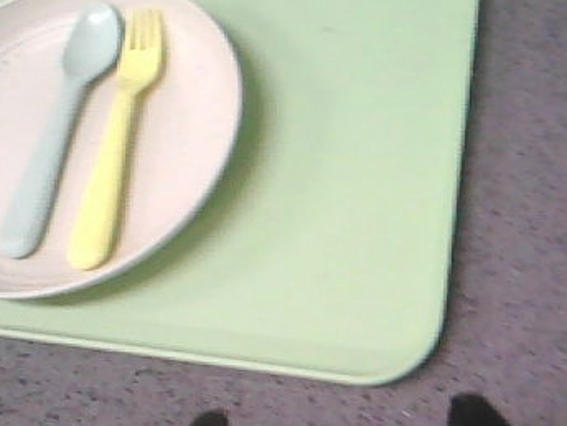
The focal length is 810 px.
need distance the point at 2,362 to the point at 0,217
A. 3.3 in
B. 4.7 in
A
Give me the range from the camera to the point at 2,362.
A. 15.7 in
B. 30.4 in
A
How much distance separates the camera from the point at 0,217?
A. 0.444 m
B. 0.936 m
A
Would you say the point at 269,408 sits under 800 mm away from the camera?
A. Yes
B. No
A
